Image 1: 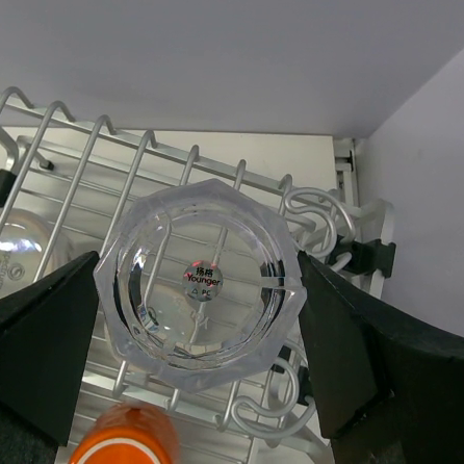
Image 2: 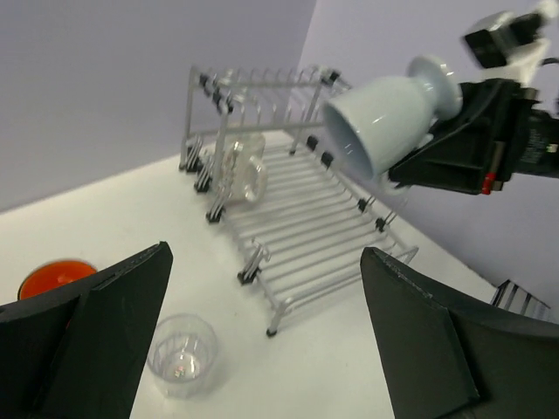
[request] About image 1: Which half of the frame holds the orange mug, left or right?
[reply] Left.
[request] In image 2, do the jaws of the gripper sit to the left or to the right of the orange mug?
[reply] Right.
